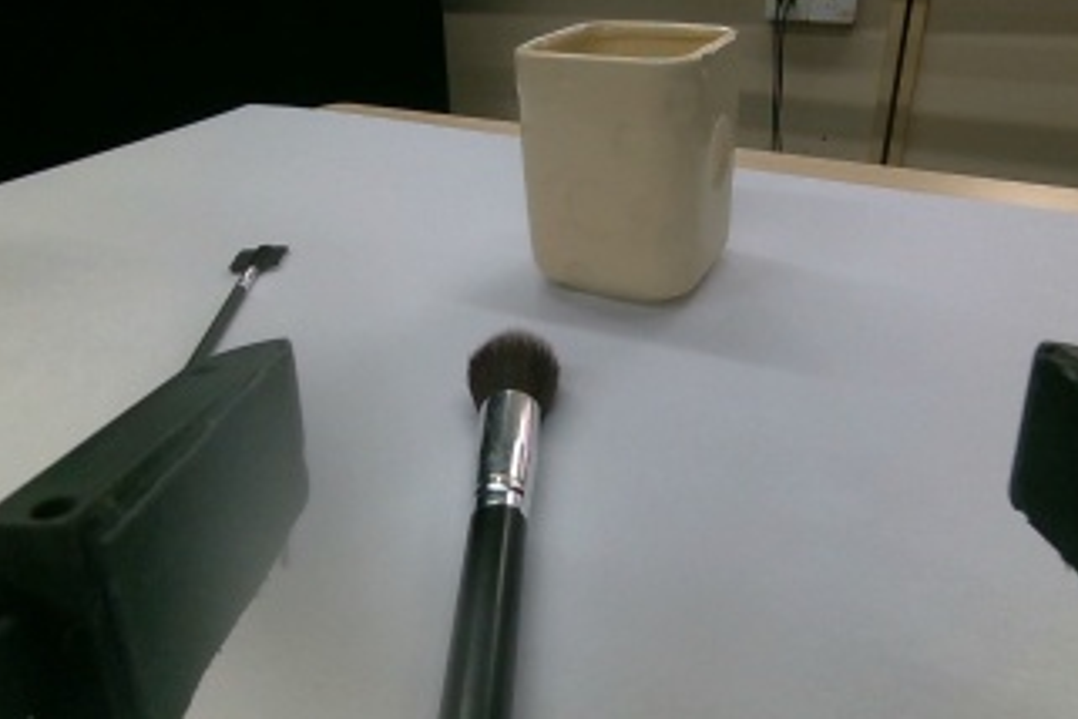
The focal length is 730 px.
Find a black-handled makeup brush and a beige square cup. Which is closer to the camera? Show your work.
Black-handled makeup brush: pixel (515, 371), depth: about 25.2 cm
Beige square cup: pixel (629, 89), depth: about 27.9 cm
Depths: 25.2 < 27.9
Closer: black-handled makeup brush
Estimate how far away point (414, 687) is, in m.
0.18
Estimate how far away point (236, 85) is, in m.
1.09
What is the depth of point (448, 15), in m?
1.76
